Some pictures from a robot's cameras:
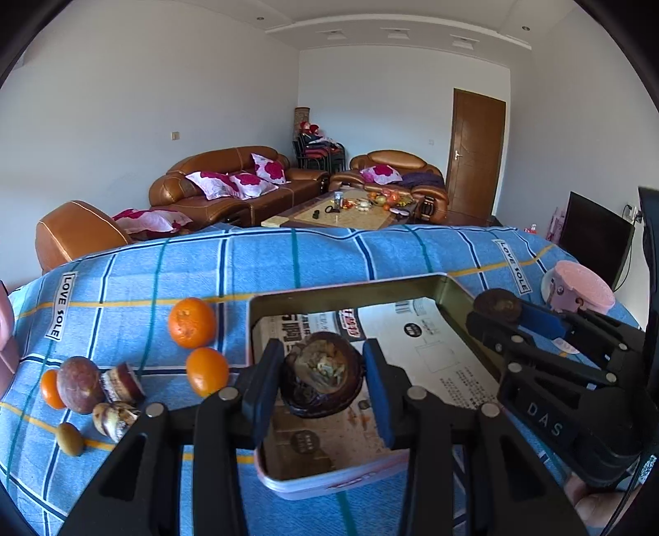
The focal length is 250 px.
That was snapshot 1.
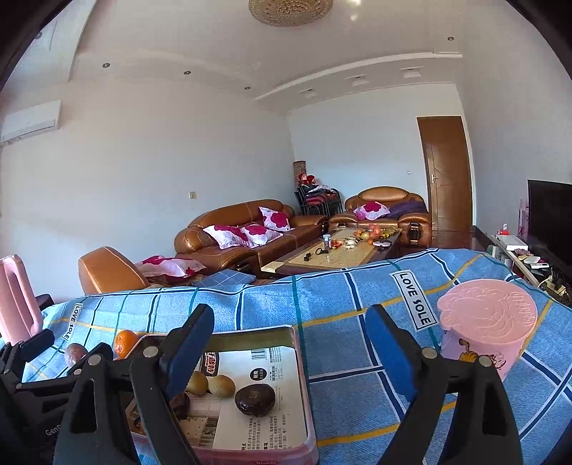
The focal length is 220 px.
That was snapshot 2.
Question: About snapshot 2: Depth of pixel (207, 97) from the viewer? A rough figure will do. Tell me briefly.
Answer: The camera is separated from pixel (207, 97) by 259 cm.

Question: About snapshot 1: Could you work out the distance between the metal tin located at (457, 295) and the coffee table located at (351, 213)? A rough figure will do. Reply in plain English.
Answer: Straight-line distance, the metal tin located at (457, 295) to the coffee table located at (351, 213): 147 cm.

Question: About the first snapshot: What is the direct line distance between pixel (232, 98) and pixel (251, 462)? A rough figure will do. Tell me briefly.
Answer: The straight-line distance between pixel (232, 98) and pixel (251, 462) is 350 cm.

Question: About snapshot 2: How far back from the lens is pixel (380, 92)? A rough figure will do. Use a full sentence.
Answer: Relative to the camera, pixel (380, 92) sits at a depth of 319 cm.

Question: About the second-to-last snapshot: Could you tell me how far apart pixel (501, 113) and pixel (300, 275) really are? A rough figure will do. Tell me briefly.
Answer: From pixel (501, 113) to pixel (300, 275) it is 464 cm.

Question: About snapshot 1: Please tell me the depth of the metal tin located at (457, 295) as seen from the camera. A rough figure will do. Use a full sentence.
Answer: The metal tin located at (457, 295) has a depth from the camera of 23 cm.

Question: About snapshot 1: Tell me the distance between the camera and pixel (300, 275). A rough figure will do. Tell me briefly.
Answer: Pixel (300, 275) lies at roughly 26 cm from the camera.

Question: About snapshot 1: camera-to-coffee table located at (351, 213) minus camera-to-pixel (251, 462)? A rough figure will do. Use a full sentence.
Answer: Along the optical axis, the coffee table located at (351, 213) is offset behind pixel (251, 462) by 150 cm.

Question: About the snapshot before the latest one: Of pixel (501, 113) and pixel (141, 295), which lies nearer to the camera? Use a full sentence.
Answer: Looking at pixel (501, 113) and pixel (141, 295), the camera sits closer to pixel (141, 295).

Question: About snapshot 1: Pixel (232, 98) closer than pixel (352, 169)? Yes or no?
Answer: Yes.

